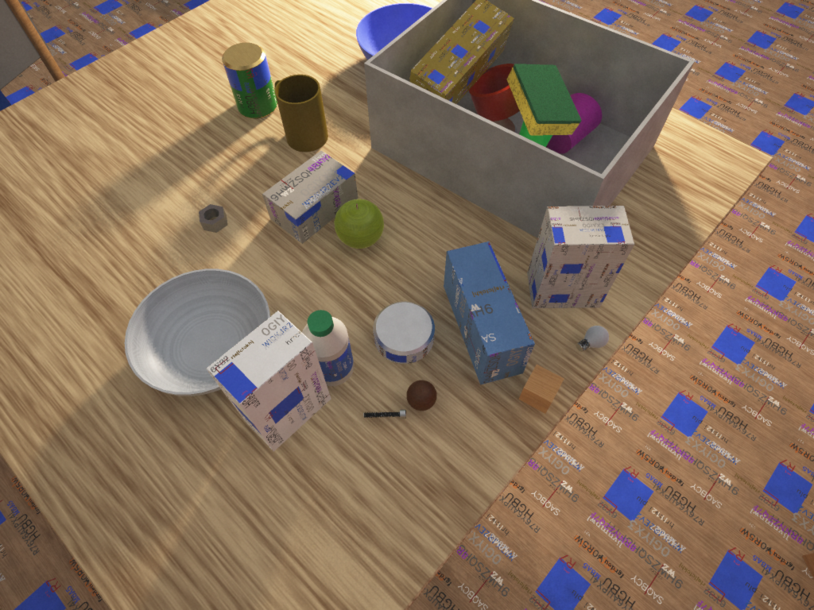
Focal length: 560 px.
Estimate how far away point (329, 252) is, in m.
0.88
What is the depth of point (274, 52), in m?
1.15
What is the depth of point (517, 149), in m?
0.79
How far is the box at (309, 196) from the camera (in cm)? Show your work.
Real span ≈ 14.1 cm
Endpoints: (276, 223), (345, 167)
Apparent span = √((345 - 276)² + (223 - 167)²) = 89 px
Depth = focal length · real span / apparent span = 560 · 14.1 / 89 = 88.7 cm
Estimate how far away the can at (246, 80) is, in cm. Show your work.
Real span ≈ 7.0 cm
Endpoints: (231, 86), (269, 74)
Apparent span = √((269 - 231)² + (86 - 74)²) = 40 px
Depth = focal length · real span / apparent span = 560 · 7.0 / 40 = 98.0 cm
